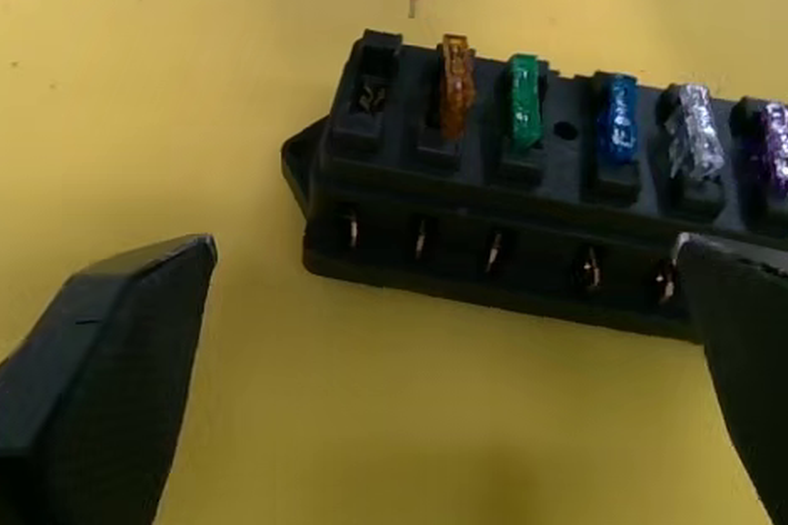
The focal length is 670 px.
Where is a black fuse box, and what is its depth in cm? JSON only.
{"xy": [552, 231], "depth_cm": 12.5}
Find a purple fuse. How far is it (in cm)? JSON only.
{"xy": [778, 156], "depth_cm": 12.2}
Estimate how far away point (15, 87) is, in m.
0.162
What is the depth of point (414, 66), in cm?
13.7
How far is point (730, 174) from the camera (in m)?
0.127
